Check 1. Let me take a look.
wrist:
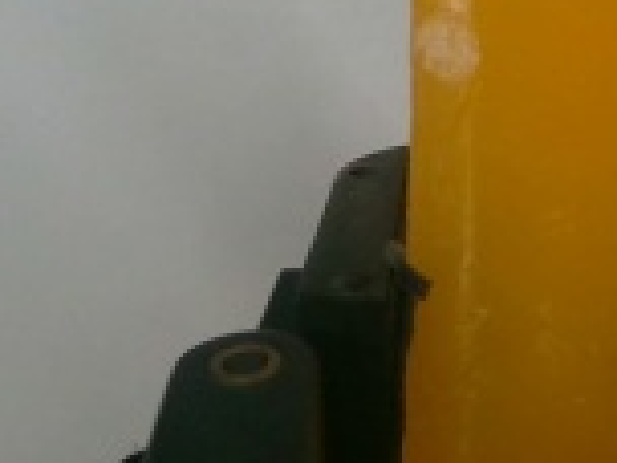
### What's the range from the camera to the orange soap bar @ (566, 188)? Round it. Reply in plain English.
The orange soap bar @ (566, 188) sits about 8 centimetres away.

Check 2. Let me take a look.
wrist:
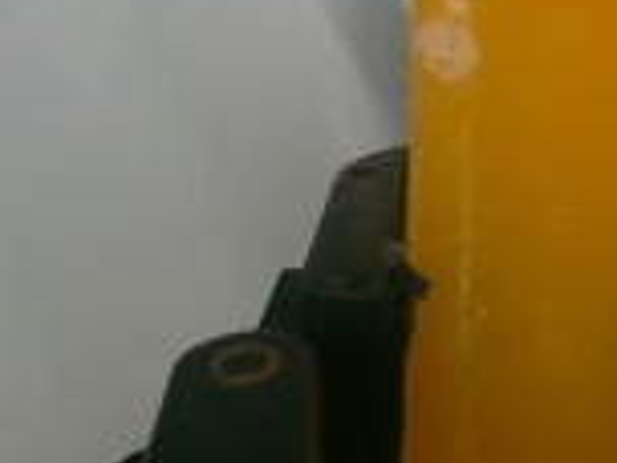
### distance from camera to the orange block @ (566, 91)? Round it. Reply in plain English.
Approximately 8 centimetres.

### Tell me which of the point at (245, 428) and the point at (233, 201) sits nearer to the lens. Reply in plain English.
It looks like the point at (245, 428) is nearer.

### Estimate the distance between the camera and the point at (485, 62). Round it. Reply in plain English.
Its depth is about 8 centimetres.

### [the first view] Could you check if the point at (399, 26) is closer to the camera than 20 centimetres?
No

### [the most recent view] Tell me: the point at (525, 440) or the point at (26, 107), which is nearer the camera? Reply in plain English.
It looks like the point at (525, 440) is nearer.

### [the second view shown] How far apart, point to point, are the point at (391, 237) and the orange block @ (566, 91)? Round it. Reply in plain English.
I get 2 centimetres.

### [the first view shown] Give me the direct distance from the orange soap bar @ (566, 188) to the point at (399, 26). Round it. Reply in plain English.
Roughly 17 centimetres in a straight line.

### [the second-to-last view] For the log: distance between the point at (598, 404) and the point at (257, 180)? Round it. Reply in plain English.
Roughly 17 centimetres.

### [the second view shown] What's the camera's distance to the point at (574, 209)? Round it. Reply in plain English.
Estimated at 8 centimetres.

